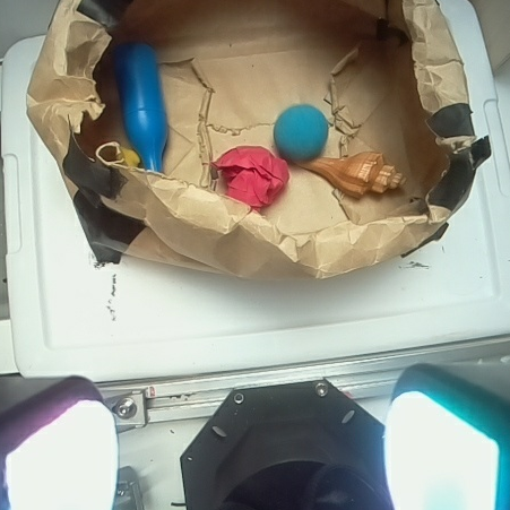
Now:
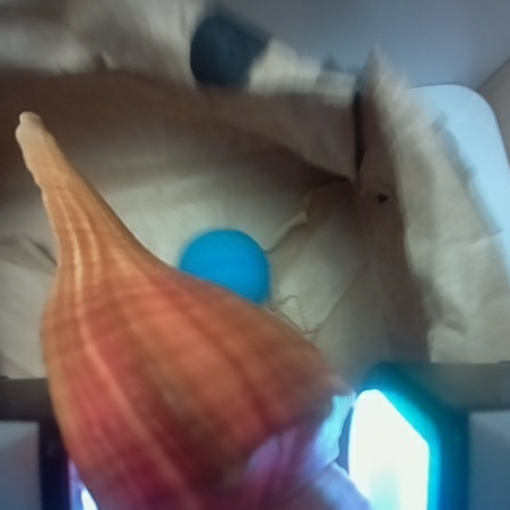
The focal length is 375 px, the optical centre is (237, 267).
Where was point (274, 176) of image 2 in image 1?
[338, 38]
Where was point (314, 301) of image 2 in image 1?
[359, 110]
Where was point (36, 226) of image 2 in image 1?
[195, 59]
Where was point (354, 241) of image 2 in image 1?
[385, 78]
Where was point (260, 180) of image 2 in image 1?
[329, 39]
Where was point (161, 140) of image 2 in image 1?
[273, 11]
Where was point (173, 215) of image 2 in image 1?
[276, 57]
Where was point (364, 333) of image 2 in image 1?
[388, 130]
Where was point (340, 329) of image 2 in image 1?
[374, 127]
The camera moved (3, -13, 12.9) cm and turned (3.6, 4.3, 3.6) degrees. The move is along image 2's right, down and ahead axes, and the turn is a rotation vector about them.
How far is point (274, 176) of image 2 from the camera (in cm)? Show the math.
In image 1: (338, 38)
Lens distortion: too large to triangulate
Estimated depth: about 18.6 cm
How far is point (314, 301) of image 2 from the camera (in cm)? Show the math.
In image 1: (359, 110)
Lens distortion: small
Without the rotation = (359, 110) rotated by (-3.6, -4.3, -3.6) degrees = (317, 134)
Shift in y = 134 - 301 = -167 px
Pixels from centre = 134 - 267 = -133 px
Depth = (focal length * move down - pixels from centre * move ahead) / shift = (375 * (-13) - (-133) * 12.9) / (-167) = (-4875 - (-1715.7)) / (-167) = -3159.3 / (-167) = 18.9 cm
